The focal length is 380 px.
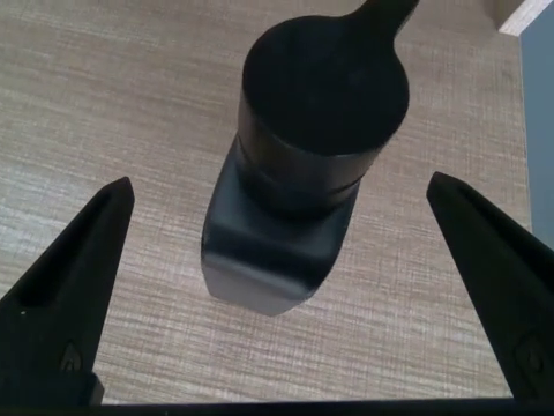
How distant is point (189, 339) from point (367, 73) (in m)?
0.144

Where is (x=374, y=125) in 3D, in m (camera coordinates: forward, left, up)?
(0.071, -0.018, 0.015)

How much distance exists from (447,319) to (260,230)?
148 mm

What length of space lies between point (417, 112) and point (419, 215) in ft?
0.219

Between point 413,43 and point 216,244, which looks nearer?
point 216,244

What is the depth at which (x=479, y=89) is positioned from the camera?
0.253 meters

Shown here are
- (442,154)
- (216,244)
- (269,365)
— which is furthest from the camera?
(442,154)

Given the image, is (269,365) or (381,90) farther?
(269,365)

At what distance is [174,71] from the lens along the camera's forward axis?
215 millimetres

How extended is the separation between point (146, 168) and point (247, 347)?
10.4 centimetres

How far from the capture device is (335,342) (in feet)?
0.604

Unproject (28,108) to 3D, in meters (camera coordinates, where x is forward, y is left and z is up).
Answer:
(0.194, 0.135, 0.054)

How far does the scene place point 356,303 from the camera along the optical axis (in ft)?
0.631

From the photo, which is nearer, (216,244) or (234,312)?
(216,244)

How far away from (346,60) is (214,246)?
53mm

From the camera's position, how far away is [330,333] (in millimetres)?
185

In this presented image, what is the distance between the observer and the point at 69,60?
0.677 ft

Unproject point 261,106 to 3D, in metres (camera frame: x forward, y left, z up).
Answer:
(0.069, 0.003, 0.018)

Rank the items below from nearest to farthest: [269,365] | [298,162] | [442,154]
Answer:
[298,162]
[269,365]
[442,154]

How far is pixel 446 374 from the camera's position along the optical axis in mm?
190

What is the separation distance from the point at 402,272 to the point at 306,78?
155 millimetres

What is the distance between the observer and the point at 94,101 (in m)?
0.201

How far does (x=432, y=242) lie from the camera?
0.211 m
